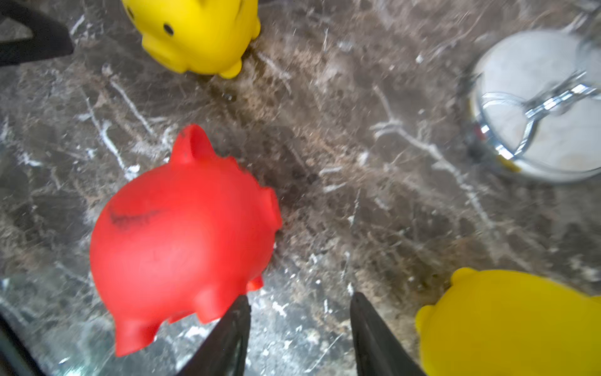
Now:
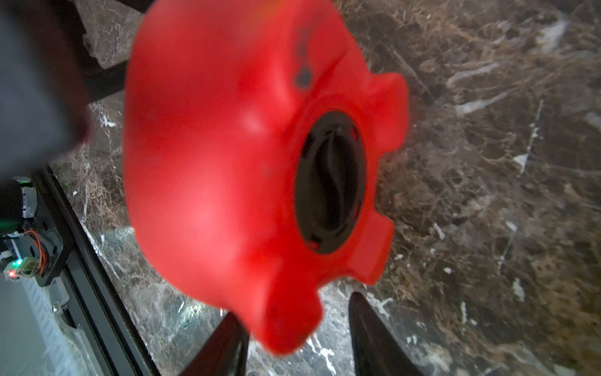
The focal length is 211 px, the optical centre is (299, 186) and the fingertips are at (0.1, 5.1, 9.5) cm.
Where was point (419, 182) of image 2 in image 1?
[304, 229]
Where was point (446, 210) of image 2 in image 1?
[318, 246]
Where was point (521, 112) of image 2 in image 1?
[351, 194]
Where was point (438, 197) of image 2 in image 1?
[313, 238]
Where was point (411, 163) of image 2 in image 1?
[300, 217]
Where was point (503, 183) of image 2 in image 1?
[344, 231]
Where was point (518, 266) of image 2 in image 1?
[349, 276]
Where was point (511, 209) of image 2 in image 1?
[347, 245]
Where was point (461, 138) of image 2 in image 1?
[325, 205]
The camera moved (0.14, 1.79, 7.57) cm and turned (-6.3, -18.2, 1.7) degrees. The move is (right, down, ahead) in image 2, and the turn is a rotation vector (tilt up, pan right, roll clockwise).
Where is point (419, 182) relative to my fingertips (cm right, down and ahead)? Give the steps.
Match in image 1: (304, 229)
Lens distortion: small
Corrected for the turn = (304, 229) rotated by (6.3, 18.2, -1.7) degrees = (374, 206)
Disparity in x = 374 - 419 = -45 px
Pixels from centre = 374 - 299 = 75 px
Depth = (focal length * move right - pixels from centre * move ahead) / disparity = (211 * 0.14 - 75 * 7.57) / (-45) = (29.54 - 567.75) / (-45) = -538.21 / (-45) = 12.0 cm
Right of the camera = (x - centre x) * depth / focal length = (419 - 299) * 12.0 / 211 = 6.8 cm
Down from the camera = (y - centre y) * depth / focal length = (182 - 186) * 12.0 / 211 = -0.2 cm
Offset = (right, down, depth) - fingertips = (6.8, -0.2, 12.0) - (0.1, 5.1, 9.5) = (6.7, -5.3, 2.5) cm
Is that point where the fingertips would close? no
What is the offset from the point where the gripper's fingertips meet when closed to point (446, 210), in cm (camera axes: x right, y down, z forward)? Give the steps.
Match in image 1: (318, 246)
Lens distortion: small
Corrected for the turn = (318, 246) rotated by (6.3, 18.2, -1.7) degrees = (390, 224)
Disparity in x = 390 - 446 = -56 px
Pixels from centre = 390 - 299 = 91 px
Depth = (focal length * move right - pixels from centre * move ahead) / disparity = (211 * 0.14 - 91 * 7.57) / (-56) = (29.54 - 688.87) / (-56) = -659.33 / (-56) = 11.8 cm
Right of the camera ~ 8.3 cm
Down from the camera ~ 1.2 cm
Offset = (right, down, depth) - fingertips = (8.3, 1.2, 11.8) - (0.1, 5.1, 9.5) = (8.2, -3.9, 2.3) cm
Is that point where the fingertips would close? no
